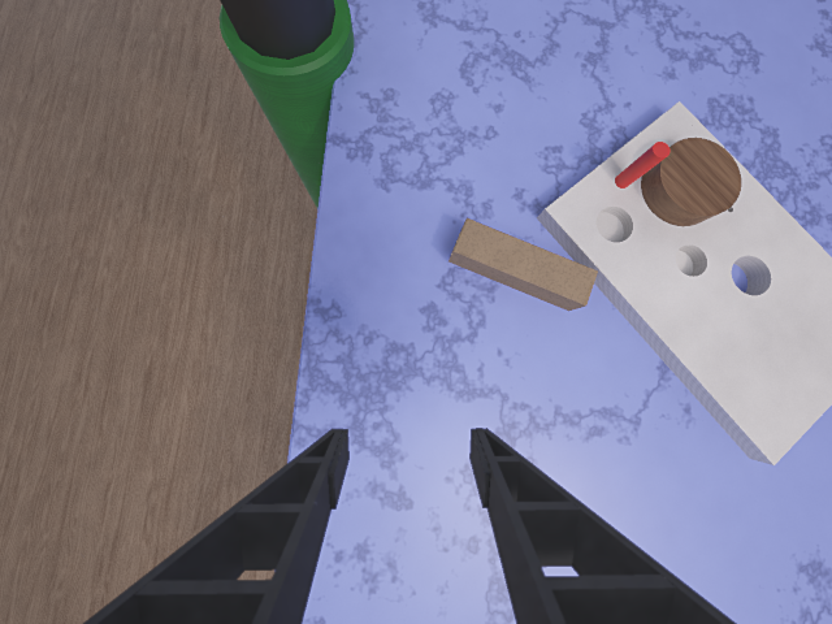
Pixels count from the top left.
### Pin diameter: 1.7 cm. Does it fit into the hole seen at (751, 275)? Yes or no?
yes

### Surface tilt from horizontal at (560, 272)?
about 0 deg

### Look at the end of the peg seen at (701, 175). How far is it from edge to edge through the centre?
about 5.3 cm

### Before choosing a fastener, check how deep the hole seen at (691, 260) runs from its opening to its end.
about 1.1 cm

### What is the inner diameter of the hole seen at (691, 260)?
about 2.2 cm

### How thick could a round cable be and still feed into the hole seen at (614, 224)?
about 2.5 cm

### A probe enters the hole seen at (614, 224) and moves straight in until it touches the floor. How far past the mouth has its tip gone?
about 0.9 cm

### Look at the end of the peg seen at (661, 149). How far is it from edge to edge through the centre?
about 1.0 cm

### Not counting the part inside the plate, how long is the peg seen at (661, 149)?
about 3.4 cm

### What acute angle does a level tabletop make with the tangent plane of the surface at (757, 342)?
about 0 deg

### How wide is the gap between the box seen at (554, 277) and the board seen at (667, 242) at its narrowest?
about 0.7 cm

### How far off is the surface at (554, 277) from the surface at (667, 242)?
about 8.7 cm

